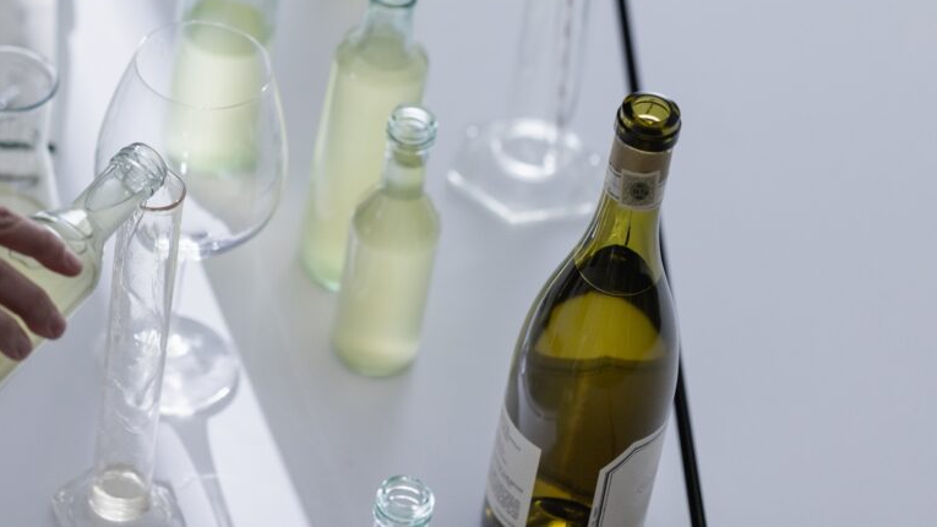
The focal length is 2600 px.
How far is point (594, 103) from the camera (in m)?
1.543
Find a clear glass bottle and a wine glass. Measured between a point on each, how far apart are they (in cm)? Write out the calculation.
Clear glass bottle: at (361, 117), depth ~ 135.8 cm
Wine glass: at (213, 161), depth ~ 125.1 cm
Gap across the image ~ 7.6 cm
Depth gap = 135.8 - 125.1 = 10.7 cm
Straight-line distance = sqrt(gap across the image**2 + depth gap**2) = sqrt(7.6**2 + 10.7**2) = 13.1 cm
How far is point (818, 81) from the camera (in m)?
1.597
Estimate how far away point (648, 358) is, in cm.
124.6
